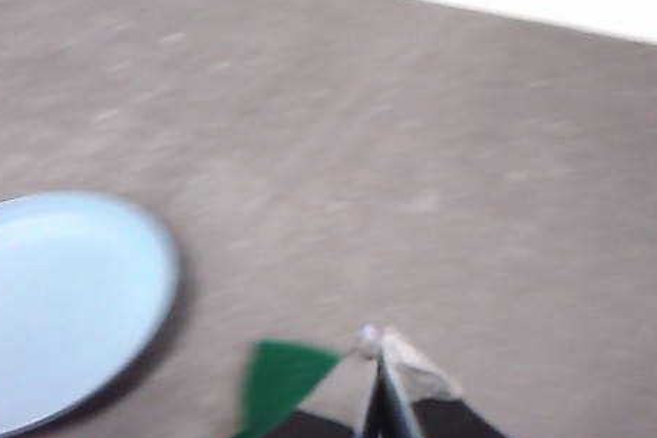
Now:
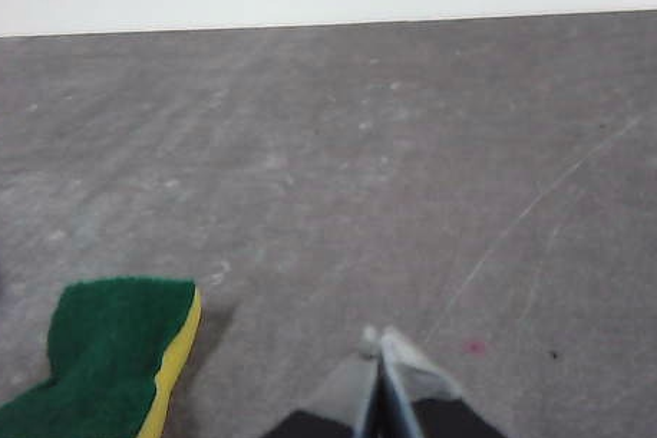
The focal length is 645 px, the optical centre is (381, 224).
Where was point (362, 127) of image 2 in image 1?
[516, 178]
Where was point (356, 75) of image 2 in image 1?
[520, 101]
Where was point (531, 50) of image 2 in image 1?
out of view
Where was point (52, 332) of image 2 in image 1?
[251, 381]
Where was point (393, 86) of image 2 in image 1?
[554, 128]
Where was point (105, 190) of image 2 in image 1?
[283, 197]
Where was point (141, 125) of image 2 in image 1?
[315, 119]
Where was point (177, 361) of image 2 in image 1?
hidden
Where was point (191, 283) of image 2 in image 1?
hidden
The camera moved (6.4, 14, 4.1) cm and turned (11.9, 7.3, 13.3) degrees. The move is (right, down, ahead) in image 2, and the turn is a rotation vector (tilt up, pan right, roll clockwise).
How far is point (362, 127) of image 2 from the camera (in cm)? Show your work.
Same point in image 1: (516, 178)
Lens distortion: small
Corrected for the turn = (516, 178) rotated by (-11.9, -7.3, -13.3) degrees = (434, 291)
Disparity in y = 291 - 127 = 164 px
Pixels from centre = 291 - 224 = 67 px
Depth = (focal length * move down - pixels from centre * move ahead) / disparity = (645 * 14 - 67 * 4.1) / 164 = (9030 - 274.7) / 164 = 8755.3 / 164 = 53.4 cm
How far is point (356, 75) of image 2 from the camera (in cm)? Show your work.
Same point in image 1: (520, 101)
Lens distortion: small
Corrected for the turn = (520, 101) rotated by (-11.9, -7.3, -13.3) degrees = (419, 218)
Disparity in y = 218 - 75 = 143 px
Pixels from centre = 218 - 224 = -6 px
Depth = (focal length * move down - pixels from centre * move ahead) / disparity = (645 * 14 - (-6) * 4.1) / 143 = (9030 - (-24.6)) / 143 = 9054.6 / 143 = 63.3 cm
